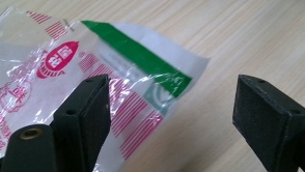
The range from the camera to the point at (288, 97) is 0.078 metres.
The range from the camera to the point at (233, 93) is 0.147 metres.
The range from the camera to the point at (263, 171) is 0.123 metres.
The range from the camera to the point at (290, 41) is 0.160 metres.
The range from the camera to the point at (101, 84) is 0.088 metres.
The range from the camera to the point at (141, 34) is 0.128 metres.
